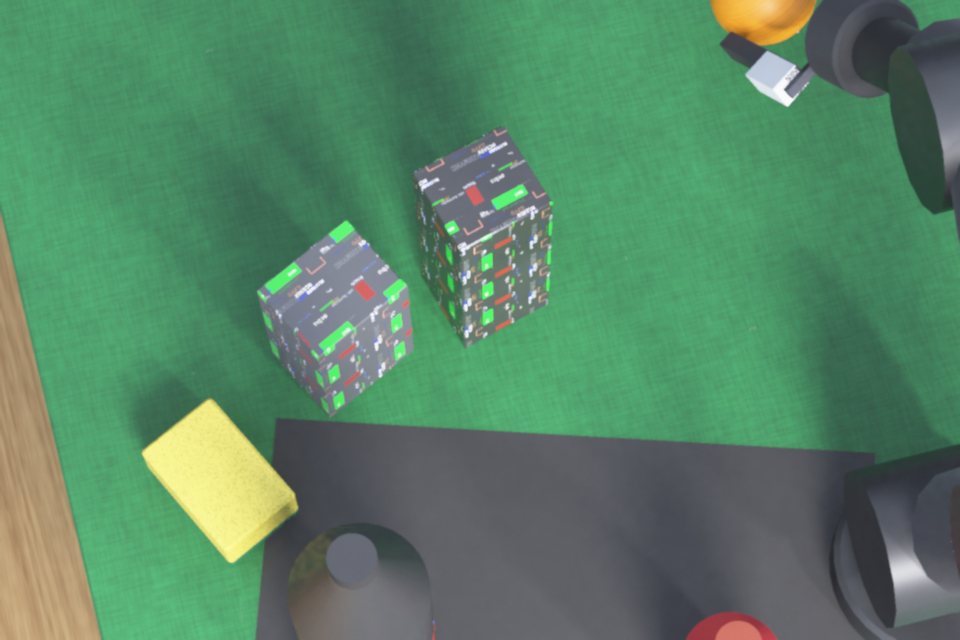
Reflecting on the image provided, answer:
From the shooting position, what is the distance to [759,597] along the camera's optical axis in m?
1.82

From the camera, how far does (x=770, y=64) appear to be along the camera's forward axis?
5.999 feet

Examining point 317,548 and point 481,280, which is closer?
point 317,548

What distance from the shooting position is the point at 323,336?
175.5cm

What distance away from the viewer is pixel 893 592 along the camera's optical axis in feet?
5.52

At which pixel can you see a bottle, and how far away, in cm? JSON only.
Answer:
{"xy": [360, 587], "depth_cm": 151.9}

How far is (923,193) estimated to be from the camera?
166.7 centimetres

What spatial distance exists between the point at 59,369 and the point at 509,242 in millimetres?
366

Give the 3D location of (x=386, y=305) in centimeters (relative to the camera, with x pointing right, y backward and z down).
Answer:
(-6.4, -176.7, -1.0)

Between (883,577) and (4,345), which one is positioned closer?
(883,577)

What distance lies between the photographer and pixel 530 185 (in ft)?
5.66

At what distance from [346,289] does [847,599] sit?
40.6cm

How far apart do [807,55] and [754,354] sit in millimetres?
228

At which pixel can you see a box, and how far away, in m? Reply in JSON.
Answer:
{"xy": [337, 318], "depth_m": 1.759}

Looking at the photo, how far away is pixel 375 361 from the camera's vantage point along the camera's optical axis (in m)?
1.84

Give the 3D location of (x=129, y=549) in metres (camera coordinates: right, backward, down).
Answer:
(-0.249, -1.837, 0.163)

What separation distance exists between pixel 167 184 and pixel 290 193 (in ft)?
0.30

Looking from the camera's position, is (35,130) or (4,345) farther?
(4,345)

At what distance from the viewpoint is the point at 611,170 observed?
6.354 feet
